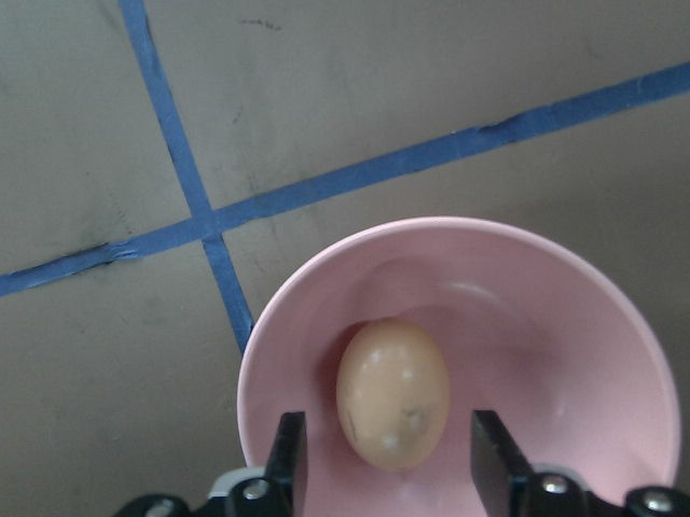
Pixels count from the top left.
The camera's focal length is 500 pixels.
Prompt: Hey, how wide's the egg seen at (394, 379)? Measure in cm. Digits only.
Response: 4.2

